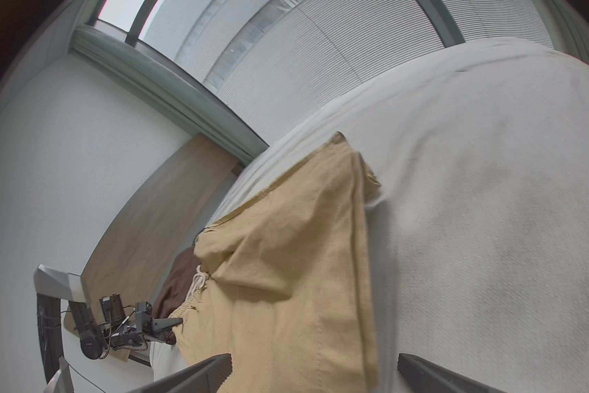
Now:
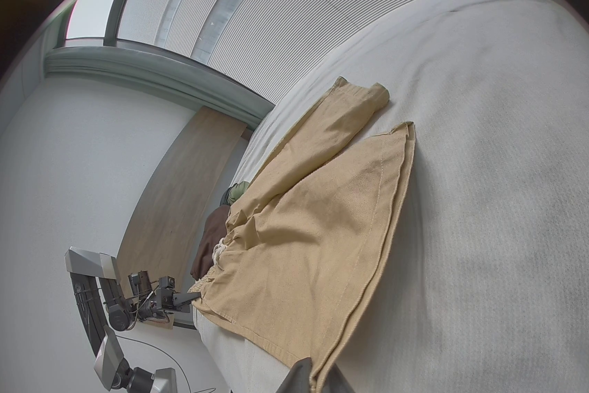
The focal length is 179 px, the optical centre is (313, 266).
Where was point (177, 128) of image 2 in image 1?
[169, 149]
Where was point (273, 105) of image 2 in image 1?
[267, 146]
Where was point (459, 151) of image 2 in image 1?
[461, 295]
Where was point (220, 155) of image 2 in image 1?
[206, 187]
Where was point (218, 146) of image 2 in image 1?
[206, 178]
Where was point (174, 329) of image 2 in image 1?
[129, 362]
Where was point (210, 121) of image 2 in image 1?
[204, 150]
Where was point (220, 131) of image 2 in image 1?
[211, 162]
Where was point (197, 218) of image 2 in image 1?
[170, 248]
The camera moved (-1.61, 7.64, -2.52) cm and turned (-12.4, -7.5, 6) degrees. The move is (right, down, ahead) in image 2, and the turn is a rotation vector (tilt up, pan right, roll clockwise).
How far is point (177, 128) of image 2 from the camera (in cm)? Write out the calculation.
In image 1: (169, 149)
Lens distortion: too large to triangulate
Depth ≈ 87.7 cm
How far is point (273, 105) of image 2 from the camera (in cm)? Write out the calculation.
In image 1: (267, 146)
Lens distortion: too large to triangulate
Depth ≈ 101.9 cm
